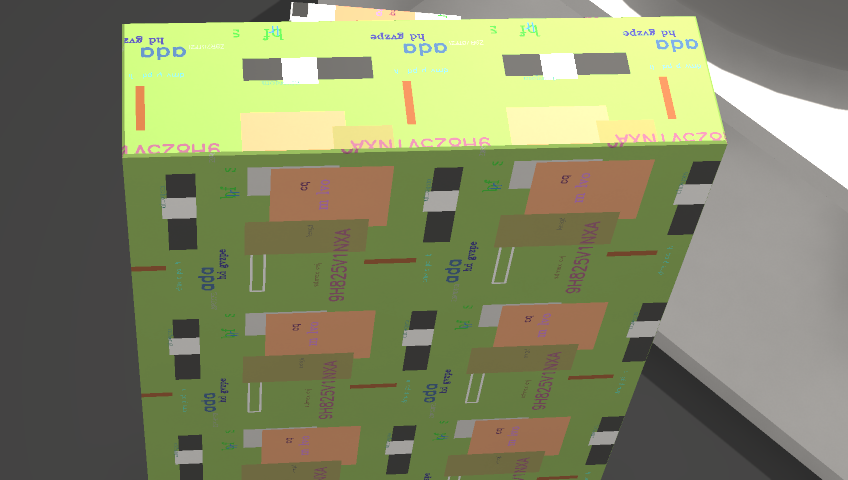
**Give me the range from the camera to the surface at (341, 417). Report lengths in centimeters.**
64.9 centimetres

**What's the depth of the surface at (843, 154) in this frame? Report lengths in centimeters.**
69.8 centimetres

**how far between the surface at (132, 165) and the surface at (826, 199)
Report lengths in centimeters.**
48.4 centimetres

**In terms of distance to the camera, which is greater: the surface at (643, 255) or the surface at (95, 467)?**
The surface at (95, 467)

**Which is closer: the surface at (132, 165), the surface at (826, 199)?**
The surface at (132, 165)

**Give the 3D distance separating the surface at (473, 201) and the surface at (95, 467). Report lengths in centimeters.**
31.4 centimetres

